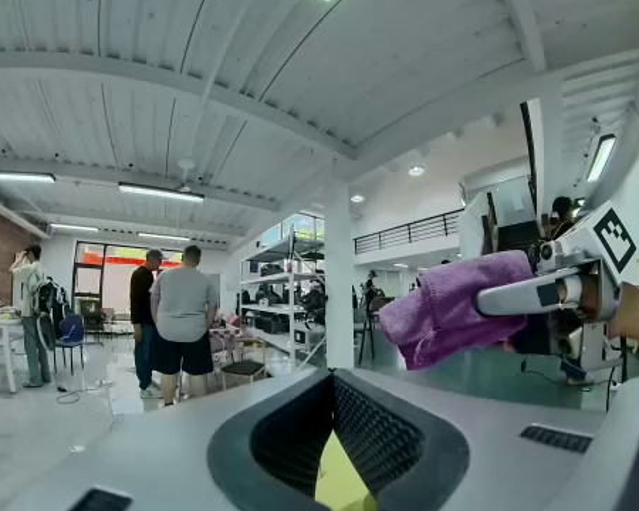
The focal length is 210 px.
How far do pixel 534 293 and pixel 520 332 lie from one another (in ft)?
0.225

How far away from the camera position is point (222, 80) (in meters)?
1.445

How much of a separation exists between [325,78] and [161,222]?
14.511ft

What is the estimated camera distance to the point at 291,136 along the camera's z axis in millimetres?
1974

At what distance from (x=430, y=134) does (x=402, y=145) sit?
12.50 inches

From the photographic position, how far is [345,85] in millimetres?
1587

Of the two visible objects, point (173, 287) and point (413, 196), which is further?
point (413, 196)

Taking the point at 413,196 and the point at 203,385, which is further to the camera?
the point at 413,196

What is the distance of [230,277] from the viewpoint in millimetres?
6298

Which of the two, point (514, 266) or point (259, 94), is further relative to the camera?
point (259, 94)

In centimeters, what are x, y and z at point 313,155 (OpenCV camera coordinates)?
(-9.1, -127.0, 259.3)

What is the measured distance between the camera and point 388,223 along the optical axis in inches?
343.48

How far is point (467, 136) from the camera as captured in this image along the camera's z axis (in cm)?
611.7

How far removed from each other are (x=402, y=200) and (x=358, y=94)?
7293 millimetres

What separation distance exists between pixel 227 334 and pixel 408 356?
276.1 centimetres

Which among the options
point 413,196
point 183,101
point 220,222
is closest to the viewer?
point 183,101

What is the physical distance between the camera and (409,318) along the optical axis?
0.192 m

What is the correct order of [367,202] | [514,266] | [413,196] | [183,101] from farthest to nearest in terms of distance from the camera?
[367,202]
[413,196]
[183,101]
[514,266]

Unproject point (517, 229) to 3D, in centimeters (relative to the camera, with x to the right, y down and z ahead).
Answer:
(654.4, -94.4, 548.3)

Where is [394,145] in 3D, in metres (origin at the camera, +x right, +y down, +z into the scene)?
(0.757, -1.152, 2.018)

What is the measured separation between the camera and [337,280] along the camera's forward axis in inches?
96.70

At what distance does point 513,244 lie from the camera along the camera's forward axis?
524.6 cm

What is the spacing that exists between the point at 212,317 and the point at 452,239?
7.826 m
